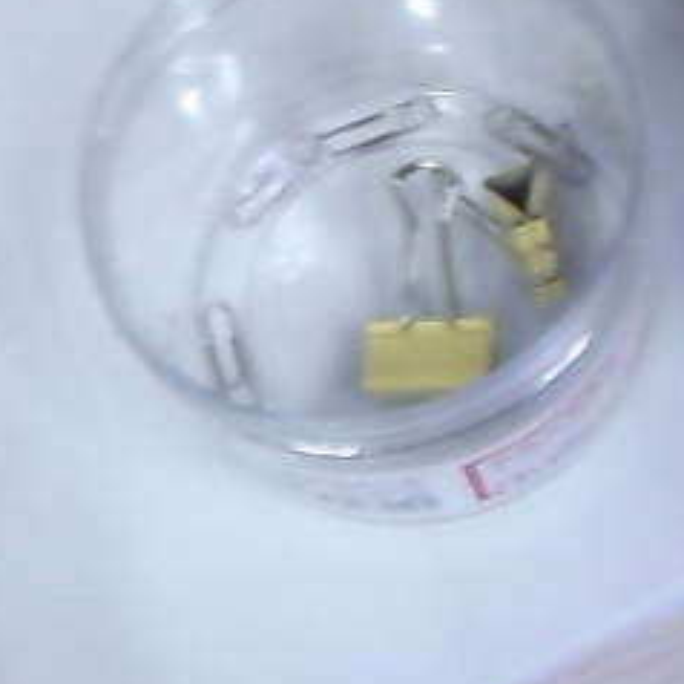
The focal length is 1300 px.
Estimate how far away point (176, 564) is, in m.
0.267
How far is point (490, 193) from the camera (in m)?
0.262
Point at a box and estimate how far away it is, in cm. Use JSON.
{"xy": [363, 219], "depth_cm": 28.6}
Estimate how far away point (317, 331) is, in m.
0.279
